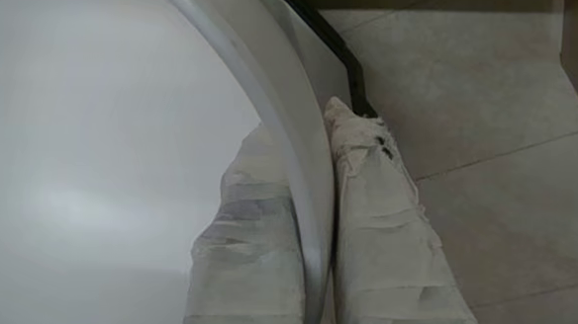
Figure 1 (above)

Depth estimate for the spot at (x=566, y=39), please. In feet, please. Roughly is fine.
3
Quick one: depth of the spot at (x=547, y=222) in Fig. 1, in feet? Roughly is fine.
4
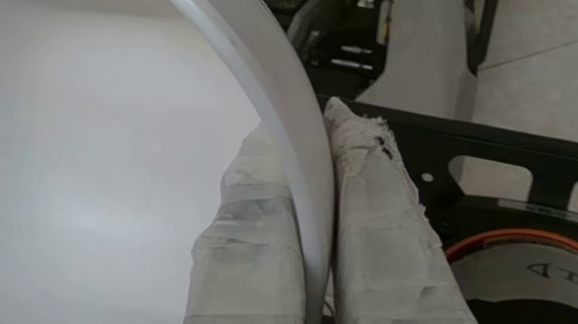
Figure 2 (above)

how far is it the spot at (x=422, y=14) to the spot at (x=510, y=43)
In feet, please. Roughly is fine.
1
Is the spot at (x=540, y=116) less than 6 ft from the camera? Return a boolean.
True
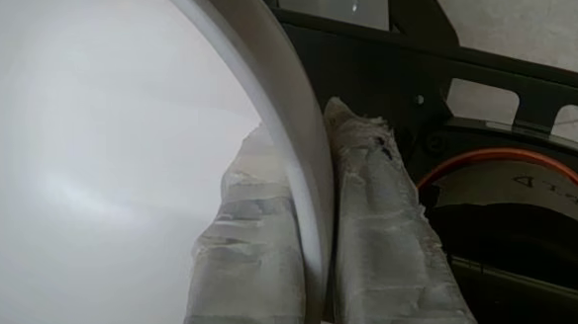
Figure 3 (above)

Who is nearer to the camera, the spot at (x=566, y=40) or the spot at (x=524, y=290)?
spot at (x=524, y=290)
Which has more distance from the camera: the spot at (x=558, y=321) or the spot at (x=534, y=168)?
spot at (x=534, y=168)
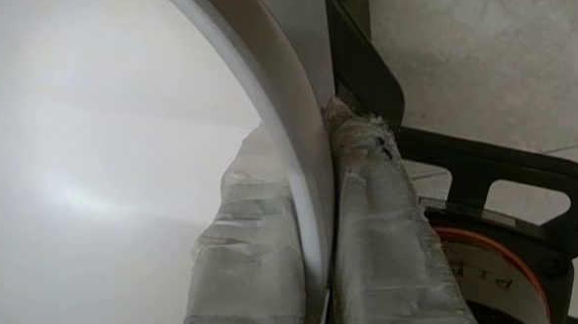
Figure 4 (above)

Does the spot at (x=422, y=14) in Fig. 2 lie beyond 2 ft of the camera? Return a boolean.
True
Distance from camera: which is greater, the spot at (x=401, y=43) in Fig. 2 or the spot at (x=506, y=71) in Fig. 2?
spot at (x=506, y=71) in Fig. 2
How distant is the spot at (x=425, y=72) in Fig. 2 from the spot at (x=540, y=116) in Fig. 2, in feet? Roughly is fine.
1
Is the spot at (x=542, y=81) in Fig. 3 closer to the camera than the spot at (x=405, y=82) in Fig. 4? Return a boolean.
True
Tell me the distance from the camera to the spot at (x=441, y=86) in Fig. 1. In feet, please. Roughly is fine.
4
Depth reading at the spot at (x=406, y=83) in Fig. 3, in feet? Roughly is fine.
1
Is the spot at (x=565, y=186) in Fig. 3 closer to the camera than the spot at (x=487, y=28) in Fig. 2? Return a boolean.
True
